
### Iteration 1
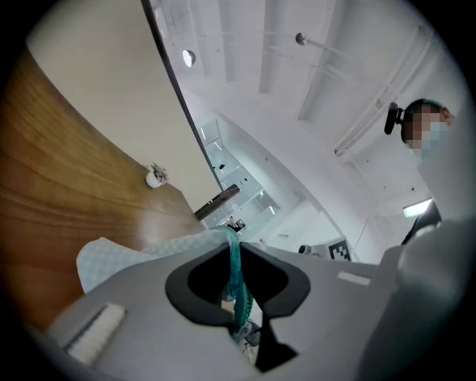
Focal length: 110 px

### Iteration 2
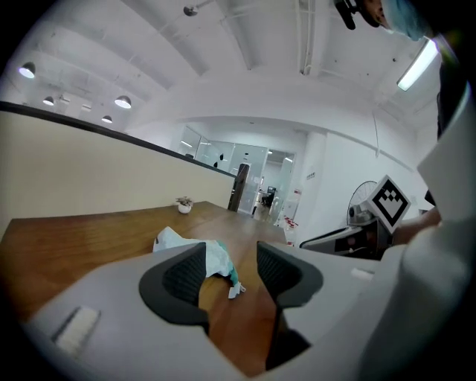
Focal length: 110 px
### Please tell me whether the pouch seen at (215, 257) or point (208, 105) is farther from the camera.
Point (208, 105)

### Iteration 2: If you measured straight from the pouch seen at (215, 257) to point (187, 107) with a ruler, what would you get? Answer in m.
3.40 m

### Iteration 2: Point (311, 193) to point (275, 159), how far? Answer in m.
2.34 m

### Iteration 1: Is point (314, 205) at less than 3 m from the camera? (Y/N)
Y

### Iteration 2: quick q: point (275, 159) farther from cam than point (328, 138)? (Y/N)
Y

